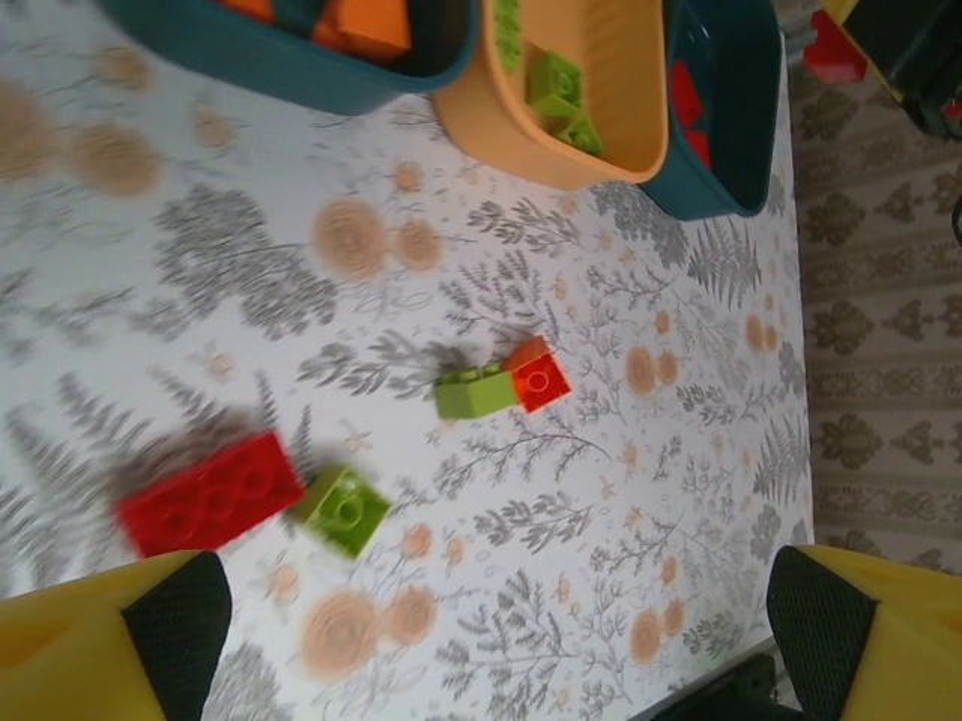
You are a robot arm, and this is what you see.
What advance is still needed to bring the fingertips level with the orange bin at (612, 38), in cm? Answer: Roughly 40.9cm.
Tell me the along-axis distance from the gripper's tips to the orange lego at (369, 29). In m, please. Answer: 0.246m more.
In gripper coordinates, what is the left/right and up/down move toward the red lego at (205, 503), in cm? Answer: Go 11.1cm to the left and 7.6cm down.
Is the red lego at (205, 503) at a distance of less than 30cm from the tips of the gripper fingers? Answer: Yep
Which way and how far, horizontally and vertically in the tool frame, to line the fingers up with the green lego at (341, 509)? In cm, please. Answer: Shift 6.8cm to the left and 10.6cm down.
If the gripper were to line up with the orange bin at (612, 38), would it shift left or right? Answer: Hmm, right.
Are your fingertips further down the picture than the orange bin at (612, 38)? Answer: Yep.
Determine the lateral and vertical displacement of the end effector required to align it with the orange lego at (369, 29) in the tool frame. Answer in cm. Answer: It's 5.8cm to the left and 9.3cm up.
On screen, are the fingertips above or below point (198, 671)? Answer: In the shot, the fingertips are above point (198, 671).
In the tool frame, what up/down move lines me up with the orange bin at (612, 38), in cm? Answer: It's 9.9cm up.
